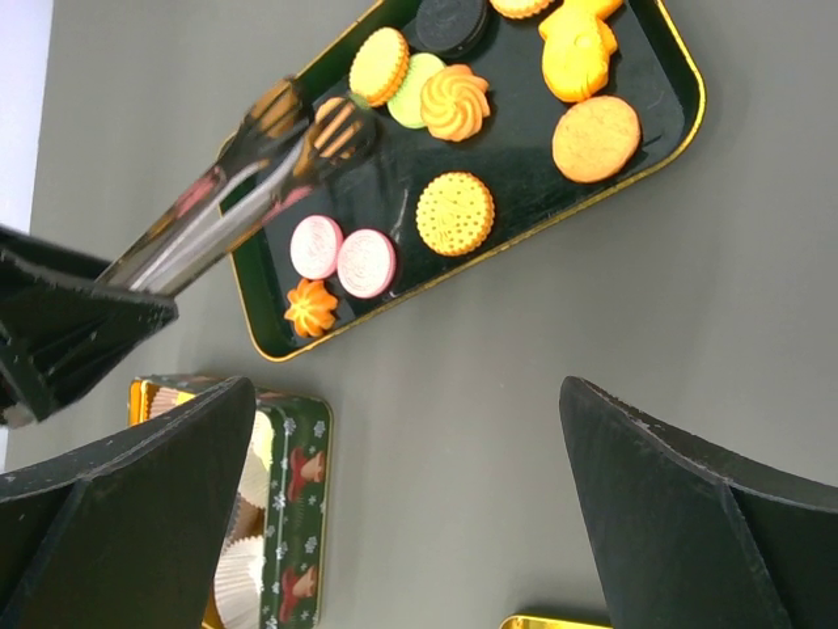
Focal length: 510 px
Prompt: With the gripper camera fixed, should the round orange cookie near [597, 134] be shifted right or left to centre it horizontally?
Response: left

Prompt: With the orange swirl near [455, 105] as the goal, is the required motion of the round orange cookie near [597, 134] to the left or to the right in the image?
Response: left

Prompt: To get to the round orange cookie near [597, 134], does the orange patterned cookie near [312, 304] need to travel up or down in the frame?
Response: up

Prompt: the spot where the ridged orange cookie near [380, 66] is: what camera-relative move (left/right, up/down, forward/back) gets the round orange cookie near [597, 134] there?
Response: 4.5 inches to the left / 2.6 inches up / 2.5 inches forward

